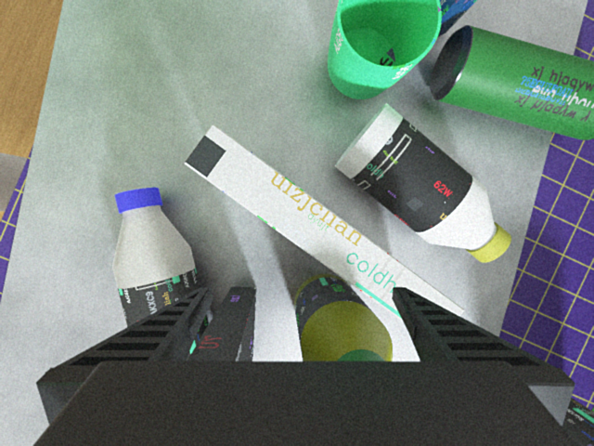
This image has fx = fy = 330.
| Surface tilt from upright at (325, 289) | 0° |
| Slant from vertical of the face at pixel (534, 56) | 74° |
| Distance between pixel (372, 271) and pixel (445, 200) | 9.0 cm |
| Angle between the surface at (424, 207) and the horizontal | 36° |
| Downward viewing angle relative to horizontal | 86° |
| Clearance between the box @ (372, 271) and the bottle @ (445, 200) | 3.2 cm |
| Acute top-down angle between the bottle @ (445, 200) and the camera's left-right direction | 39° |
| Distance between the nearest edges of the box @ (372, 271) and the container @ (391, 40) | 8.9 cm |
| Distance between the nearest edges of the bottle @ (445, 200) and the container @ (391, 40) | 1.2 cm |
